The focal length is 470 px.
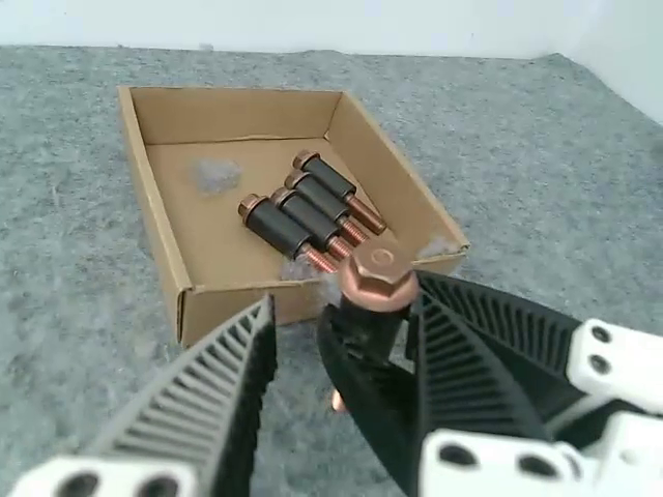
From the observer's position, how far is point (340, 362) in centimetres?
10.6

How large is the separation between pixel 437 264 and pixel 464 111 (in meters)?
0.243

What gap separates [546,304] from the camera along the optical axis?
268mm

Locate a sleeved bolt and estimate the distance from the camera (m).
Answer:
(378, 282), 0.107 m

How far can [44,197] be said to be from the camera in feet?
0.811

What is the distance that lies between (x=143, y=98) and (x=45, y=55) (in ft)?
0.454

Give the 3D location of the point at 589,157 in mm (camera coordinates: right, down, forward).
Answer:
(234, -82, 420)

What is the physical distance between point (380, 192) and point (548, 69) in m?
0.387

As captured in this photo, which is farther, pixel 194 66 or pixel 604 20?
pixel 604 20

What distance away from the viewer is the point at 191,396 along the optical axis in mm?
88

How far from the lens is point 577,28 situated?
2.062ft

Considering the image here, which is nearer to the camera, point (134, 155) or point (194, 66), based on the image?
point (134, 155)

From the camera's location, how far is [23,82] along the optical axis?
314mm

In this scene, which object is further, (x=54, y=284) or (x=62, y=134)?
(x=62, y=134)

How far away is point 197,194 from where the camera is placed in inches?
10.68

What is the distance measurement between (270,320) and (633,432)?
7.8 cm

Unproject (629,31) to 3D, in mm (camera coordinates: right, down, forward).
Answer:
(363, -263, 562)

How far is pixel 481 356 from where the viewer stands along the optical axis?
0.302 feet
